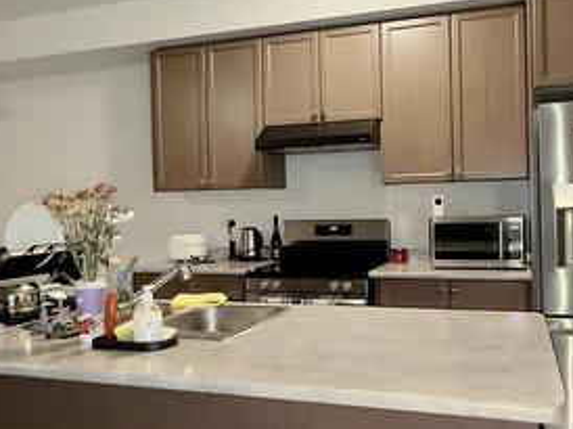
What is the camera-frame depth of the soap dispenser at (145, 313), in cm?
168.3
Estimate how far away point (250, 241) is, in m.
4.188
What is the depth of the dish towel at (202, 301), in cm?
221.9
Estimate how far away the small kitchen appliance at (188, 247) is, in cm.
408.2
